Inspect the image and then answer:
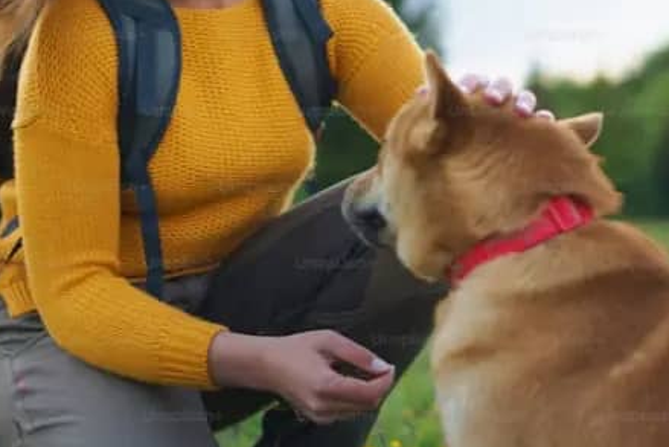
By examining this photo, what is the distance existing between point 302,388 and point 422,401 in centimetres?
305

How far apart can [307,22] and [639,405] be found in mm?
1494

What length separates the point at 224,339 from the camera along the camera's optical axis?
10.7ft

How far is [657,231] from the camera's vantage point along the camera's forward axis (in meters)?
21.3

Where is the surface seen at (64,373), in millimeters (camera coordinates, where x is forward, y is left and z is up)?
(3524, 713, -394)

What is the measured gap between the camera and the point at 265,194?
380 cm

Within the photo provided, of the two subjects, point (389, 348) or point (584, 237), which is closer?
point (584, 237)

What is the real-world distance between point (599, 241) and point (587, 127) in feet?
1.59

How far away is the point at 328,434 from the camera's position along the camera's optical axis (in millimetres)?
3882

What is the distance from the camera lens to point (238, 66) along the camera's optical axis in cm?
355

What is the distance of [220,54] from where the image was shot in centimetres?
353

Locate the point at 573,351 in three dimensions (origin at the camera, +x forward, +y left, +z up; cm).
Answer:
(278, -50, -27)

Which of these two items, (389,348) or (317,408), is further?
(389,348)

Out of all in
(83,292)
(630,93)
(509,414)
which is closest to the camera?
(509,414)

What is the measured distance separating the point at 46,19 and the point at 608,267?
158cm

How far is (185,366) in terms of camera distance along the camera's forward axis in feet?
10.8

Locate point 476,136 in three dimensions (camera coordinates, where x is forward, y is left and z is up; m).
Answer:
(2.96, -0.32, 0.20)

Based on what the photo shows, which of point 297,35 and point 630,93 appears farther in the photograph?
point 630,93

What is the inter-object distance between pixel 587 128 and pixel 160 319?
1159mm

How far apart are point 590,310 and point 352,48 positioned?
1.25 m

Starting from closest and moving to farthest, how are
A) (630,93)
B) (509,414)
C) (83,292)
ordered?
(509,414)
(83,292)
(630,93)

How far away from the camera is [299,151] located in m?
3.68

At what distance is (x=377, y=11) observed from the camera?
379cm
